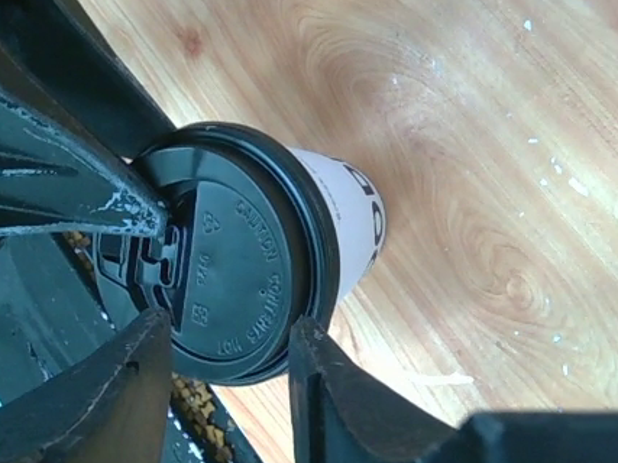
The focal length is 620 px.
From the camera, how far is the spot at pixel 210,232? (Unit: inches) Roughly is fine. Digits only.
8
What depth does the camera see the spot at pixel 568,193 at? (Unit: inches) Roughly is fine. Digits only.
11
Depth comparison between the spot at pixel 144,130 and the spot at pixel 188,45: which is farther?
spot at pixel 188,45
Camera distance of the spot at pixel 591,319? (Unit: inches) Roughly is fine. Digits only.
11
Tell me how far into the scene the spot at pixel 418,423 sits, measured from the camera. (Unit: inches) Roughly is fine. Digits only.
3
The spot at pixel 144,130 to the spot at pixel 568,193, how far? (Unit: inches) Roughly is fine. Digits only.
7
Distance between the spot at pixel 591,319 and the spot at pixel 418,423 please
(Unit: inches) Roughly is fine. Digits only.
9
